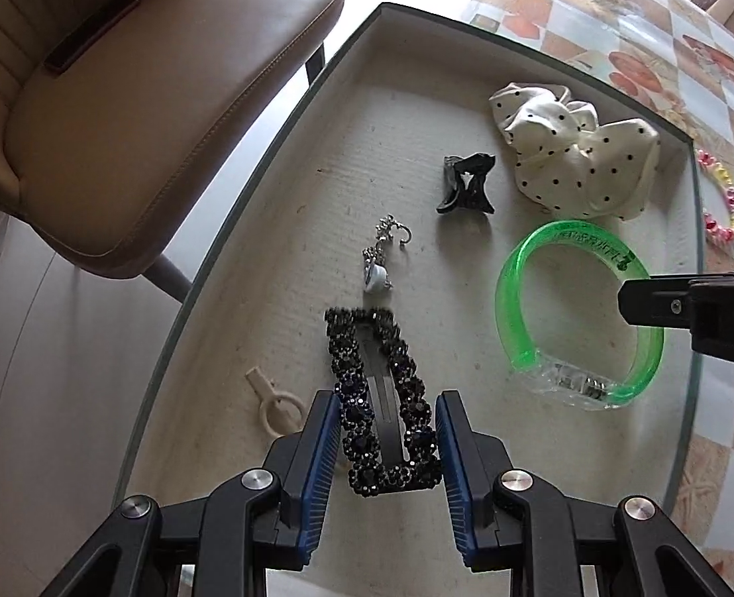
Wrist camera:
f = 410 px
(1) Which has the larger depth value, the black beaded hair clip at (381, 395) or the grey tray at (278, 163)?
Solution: grey tray
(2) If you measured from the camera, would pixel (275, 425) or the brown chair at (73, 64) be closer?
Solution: pixel (275, 425)
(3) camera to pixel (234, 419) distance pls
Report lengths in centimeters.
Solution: 15.7
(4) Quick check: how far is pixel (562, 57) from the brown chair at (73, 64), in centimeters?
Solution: 59.1
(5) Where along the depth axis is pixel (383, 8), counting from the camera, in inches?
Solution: 7.6
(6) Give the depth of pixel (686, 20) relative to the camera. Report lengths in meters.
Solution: 0.277
